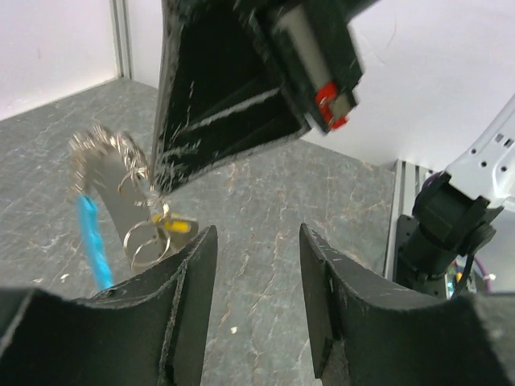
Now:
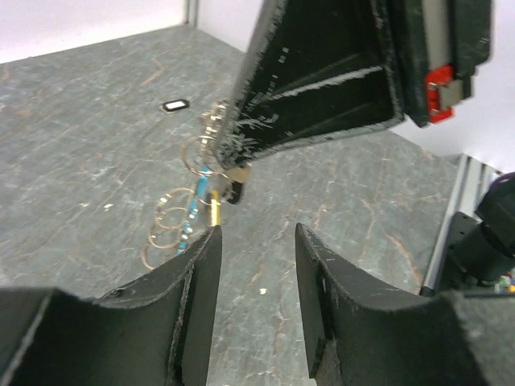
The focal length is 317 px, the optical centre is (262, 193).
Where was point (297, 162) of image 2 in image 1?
[248, 196]
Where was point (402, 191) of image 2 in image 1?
[350, 205]
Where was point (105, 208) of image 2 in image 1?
[62, 279]
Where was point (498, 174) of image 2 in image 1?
[430, 173]
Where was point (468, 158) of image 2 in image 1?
[403, 162]
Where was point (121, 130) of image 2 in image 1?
[68, 195]
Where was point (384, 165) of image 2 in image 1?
[329, 183]
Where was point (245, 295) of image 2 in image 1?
[217, 338]
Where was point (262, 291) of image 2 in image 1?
[233, 330]
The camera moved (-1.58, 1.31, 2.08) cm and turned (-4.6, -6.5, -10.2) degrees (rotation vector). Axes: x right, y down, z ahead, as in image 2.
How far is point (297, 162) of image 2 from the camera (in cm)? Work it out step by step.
In image 1: (248, 196)
Lens distortion: small
Corrected for the turn = (248, 196) rotated by (4.6, 6.5, 10.2) degrees = (286, 171)
Parallax in x = 286 - 297 = -11 px
Pixels from centre = 286 - 262 = 24 px
Depth = (focal length × move right - pixels from centre × move ahead) / parallax = (317 × (-1.58) - 24 × 2.08) / (-11) = (-500.86 - 49.92) / (-11) = -550.78 / (-11) = 50.1 cm
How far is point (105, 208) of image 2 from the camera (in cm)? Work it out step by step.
In image 1: (62, 279)
Lens distortion: small
Corrected for the turn = (62, 279) rotated by (4.6, 6.5, 10.2) degrees = (103, 217)
Parallax in y = 217 - 208 = 9 px, too small to triangulate
Depth ≈ 36.2 cm
